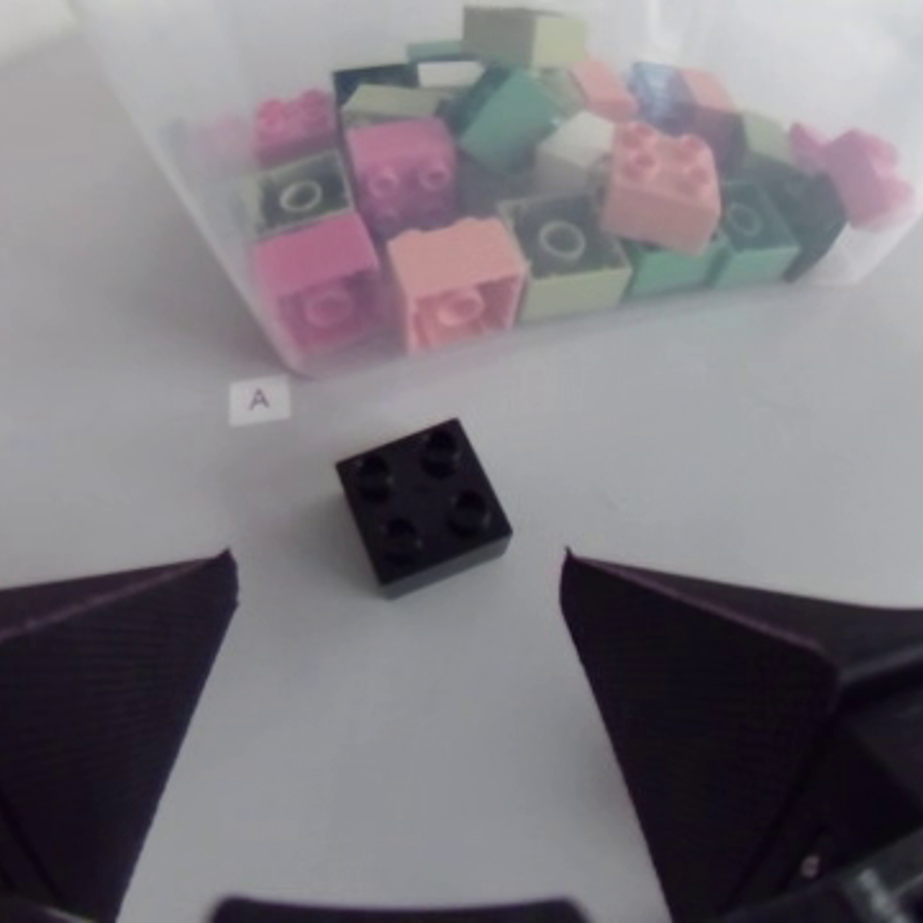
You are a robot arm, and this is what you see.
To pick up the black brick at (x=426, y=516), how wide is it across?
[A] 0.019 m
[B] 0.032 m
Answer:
B
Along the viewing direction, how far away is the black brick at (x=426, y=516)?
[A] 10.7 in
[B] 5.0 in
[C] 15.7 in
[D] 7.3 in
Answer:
B
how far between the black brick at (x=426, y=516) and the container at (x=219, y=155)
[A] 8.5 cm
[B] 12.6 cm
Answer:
A
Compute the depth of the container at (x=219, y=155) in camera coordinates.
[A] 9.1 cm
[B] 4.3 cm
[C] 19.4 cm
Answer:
A
